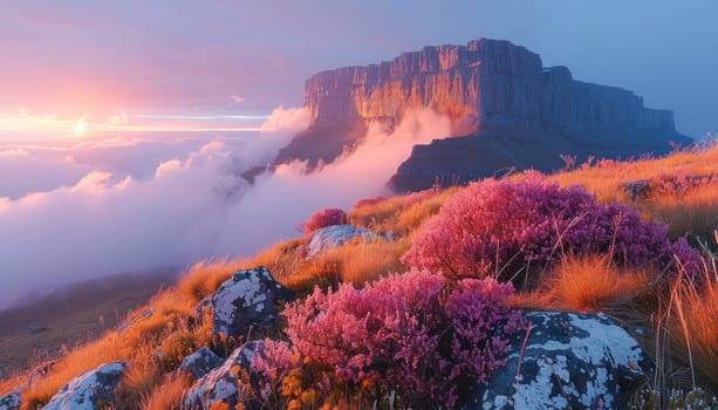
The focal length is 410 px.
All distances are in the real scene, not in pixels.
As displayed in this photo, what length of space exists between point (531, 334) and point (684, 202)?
17.1 feet

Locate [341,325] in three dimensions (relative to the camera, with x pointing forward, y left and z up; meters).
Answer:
(2.83, 0.12, -0.82)

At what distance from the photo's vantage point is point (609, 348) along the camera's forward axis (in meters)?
2.63

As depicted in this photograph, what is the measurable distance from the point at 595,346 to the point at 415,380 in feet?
3.84

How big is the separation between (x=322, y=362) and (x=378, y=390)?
50 cm

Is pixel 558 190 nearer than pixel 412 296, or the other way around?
pixel 412 296

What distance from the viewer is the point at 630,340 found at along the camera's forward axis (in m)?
2.74

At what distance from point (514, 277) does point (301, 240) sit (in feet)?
24.9

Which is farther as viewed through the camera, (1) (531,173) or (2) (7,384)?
(2) (7,384)

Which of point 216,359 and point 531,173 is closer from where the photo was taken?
point 216,359

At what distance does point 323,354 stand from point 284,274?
4.62m

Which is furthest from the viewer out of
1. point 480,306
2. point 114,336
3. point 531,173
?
point 114,336

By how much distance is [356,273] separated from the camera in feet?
17.8

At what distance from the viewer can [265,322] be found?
5043 millimetres

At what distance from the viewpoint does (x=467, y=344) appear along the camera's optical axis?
9.26 ft

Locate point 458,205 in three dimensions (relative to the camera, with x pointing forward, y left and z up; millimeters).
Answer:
(4754, -1148, -7)

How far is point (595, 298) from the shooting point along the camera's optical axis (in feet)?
10.8

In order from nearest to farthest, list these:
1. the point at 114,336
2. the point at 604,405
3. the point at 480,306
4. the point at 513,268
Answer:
the point at 604,405 < the point at 480,306 < the point at 513,268 < the point at 114,336

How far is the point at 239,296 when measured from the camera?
5.21 meters

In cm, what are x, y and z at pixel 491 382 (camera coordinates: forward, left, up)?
(251, -81, -108)

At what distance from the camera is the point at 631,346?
269 centimetres

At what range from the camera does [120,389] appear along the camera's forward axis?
13.4ft

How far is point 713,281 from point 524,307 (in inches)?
69.5
